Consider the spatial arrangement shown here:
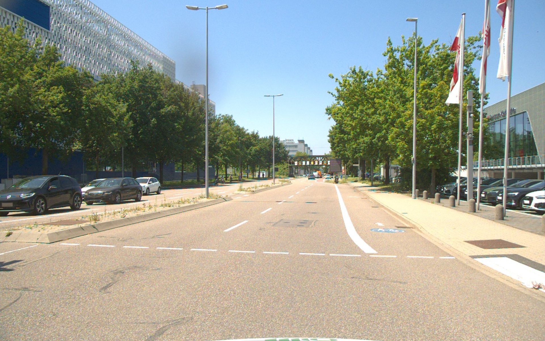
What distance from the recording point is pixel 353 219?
54.5 ft

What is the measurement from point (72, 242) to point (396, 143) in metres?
26.2

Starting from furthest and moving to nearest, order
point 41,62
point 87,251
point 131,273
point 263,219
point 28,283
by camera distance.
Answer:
1. point 41,62
2. point 263,219
3. point 87,251
4. point 131,273
5. point 28,283

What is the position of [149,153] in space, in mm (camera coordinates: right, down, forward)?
(-16527, -2136, 61930)

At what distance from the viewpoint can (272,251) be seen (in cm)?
929

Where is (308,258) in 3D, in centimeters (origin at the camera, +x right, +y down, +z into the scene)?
(67, 155, 855)

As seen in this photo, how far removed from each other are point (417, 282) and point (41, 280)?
5.29m

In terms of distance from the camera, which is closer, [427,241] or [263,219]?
[427,241]

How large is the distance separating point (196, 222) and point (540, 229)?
9.77 m

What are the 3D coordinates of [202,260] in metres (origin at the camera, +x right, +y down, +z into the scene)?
(-1.24, 1.50, 8.09)

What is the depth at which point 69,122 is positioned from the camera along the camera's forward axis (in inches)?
1654

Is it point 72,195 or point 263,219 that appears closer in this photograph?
point 263,219

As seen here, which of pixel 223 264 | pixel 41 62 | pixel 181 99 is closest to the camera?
pixel 223 264

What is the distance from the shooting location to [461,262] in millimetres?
8249

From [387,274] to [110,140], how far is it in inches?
1848

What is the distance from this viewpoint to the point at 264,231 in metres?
12.4

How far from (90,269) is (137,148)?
5538 cm

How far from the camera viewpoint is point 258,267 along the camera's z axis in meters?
7.59

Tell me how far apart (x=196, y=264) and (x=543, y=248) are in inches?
271

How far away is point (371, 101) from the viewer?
41.0 metres

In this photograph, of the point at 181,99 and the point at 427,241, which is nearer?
the point at 427,241

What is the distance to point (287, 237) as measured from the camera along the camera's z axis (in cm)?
1135

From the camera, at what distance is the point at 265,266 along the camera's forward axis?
299 inches
